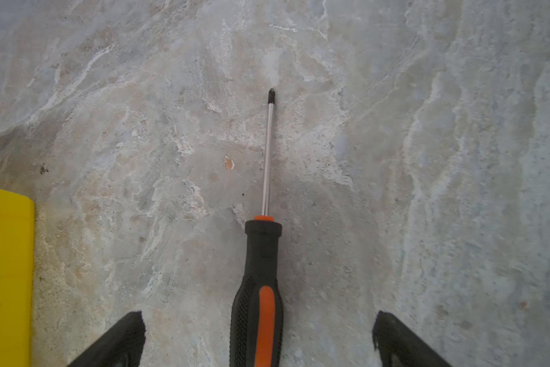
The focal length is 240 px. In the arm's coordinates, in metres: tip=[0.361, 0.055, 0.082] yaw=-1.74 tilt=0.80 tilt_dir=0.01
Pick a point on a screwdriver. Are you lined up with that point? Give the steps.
Screwdriver: pixel (257, 323)
Going straight down, the gripper lands at: (269, 308)
Error right in the picture ≈ -0.006 m
Error up in the picture ≈ -0.006 m
Picture right, in the arm's axes = (cos(yaw), sin(yaw)) = (cos(-1.74), sin(-1.74)) = (-0.168, -0.986)
Picture up, in the arm's axes = (-sin(yaw), cos(yaw)) = (0.986, -0.168)
Move = error right × picture right + error up × picture up = -0.006 × (-0.168, -0.986) + (-0.006) × (0.986, -0.168) = (-0.005, 0.007) m
Target = tip + move = (0.361, 0.055) + (-0.005, 0.007) = (0.356, 0.062) m
Length of the move = √((-0.005)² + 0.007²) = 0.009 m
Lined up (within 0.02 m)? 0.009 < 0.02, so yes
